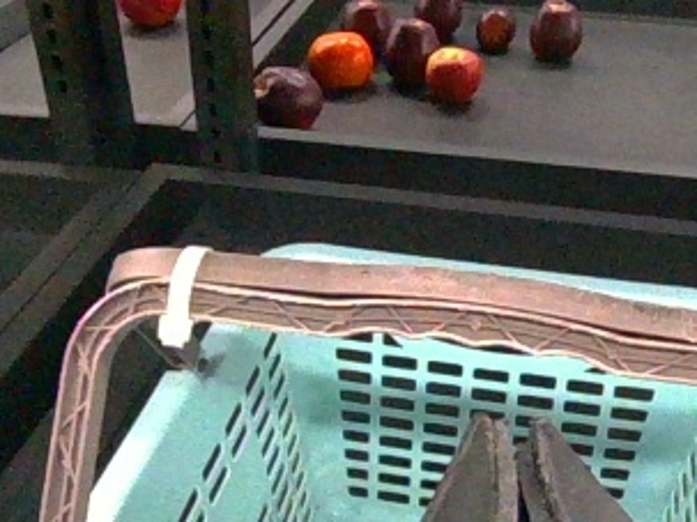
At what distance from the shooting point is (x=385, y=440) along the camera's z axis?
0.558m

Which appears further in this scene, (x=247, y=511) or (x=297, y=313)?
(x=247, y=511)

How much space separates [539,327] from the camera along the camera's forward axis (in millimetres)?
303

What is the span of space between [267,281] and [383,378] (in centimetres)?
22.2

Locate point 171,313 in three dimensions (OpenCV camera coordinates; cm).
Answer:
(-6.1, 1.8, 32.5)

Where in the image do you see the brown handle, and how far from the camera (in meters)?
[470,304], 0.304 meters

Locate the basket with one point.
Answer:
[380, 467]

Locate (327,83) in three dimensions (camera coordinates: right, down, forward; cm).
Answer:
(-2.6, -24.4, 126.9)

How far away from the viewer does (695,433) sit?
49.9cm

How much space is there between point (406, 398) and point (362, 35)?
2.980 ft

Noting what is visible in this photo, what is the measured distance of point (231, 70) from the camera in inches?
33.82

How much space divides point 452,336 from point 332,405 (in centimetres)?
25.5

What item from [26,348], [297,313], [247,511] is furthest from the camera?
[26,348]

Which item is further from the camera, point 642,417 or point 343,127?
point 343,127

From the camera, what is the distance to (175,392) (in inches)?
16.70

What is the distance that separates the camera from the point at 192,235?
90.4 cm

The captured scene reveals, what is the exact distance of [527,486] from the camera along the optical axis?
8.6cm

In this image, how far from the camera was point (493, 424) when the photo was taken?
0.093 metres

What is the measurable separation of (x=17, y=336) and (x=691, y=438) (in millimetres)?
477
